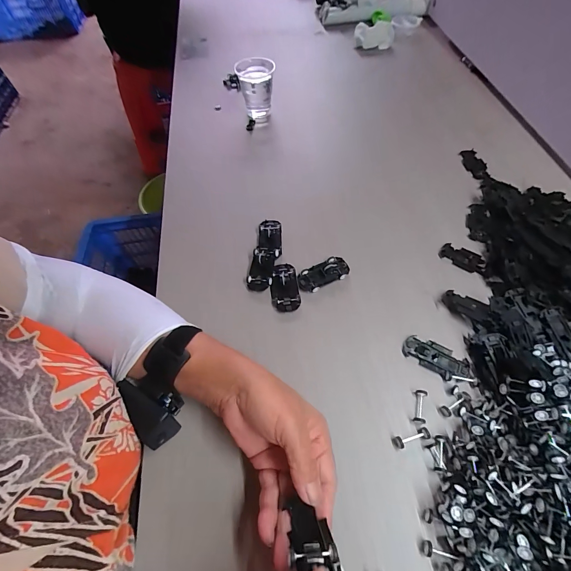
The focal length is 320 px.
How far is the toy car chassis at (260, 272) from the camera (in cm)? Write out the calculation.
Edge pixels: (266, 248), (255, 292)
Actual size ≈ 5.6 cm
Apparent size = √((266 - 255)² + (292 - 248)²) = 45 px
Distance from the camera = focal length · actual size / apparent size = 320 · 5.6 / 45 = 39.8 cm
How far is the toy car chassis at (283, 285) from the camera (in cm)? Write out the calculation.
Edge pixels: (280, 264), (288, 312)
Actual size ≈ 5.8 cm
Apparent size = √((288 - 280)² + (312 - 264)²) = 49 px
Distance from the camera = focal length · actual size / apparent size = 320 · 5.8 / 49 = 37.9 cm
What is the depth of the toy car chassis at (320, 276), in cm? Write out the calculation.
Edge pixels: (298, 286), (347, 263)
Actual size ≈ 6.5 cm
Apparent size = √((347 - 298)² + (286 - 263)²) = 54 px
Distance from the camera = focal length · actual size / apparent size = 320 · 6.5 / 54 = 38.5 cm
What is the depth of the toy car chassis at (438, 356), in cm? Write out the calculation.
Edge pixels: (404, 340), (473, 381)
Actual size ≈ 8.4 cm
Apparent size = √((473 - 404)² + (381 - 340)²) = 80 px
Distance from the camera = focal length · actual size / apparent size = 320 · 8.4 / 80 = 33.6 cm
